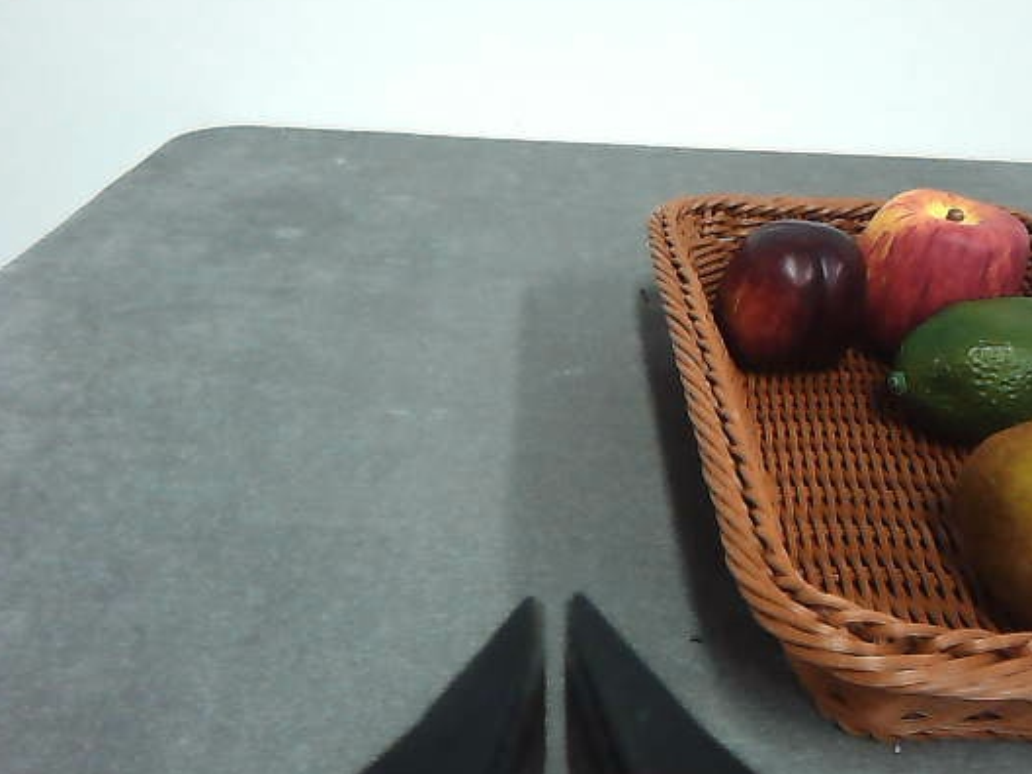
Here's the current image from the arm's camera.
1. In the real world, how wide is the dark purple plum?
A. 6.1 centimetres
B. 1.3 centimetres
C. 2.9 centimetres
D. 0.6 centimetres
A. 6.1 centimetres
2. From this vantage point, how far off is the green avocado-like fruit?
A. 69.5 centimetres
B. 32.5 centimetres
B. 32.5 centimetres
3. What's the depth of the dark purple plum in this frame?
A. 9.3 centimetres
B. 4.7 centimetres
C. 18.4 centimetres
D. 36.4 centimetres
D. 36.4 centimetres
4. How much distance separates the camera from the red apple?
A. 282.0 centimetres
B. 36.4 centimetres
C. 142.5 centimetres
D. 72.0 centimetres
B. 36.4 centimetres
